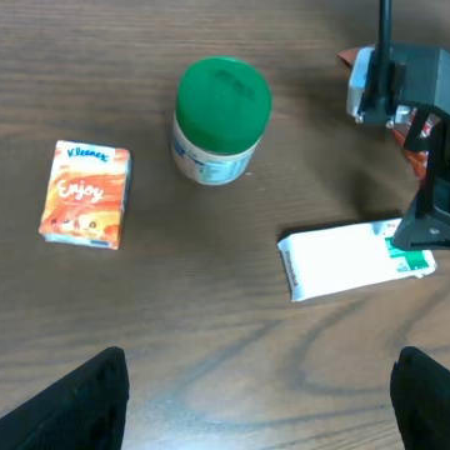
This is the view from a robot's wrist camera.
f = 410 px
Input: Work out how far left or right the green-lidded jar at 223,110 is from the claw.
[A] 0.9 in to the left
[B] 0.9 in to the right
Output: A
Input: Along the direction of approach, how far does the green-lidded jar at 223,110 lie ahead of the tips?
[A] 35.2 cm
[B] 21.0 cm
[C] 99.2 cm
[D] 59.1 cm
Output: B
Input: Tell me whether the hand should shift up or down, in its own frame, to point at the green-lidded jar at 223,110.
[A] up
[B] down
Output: A
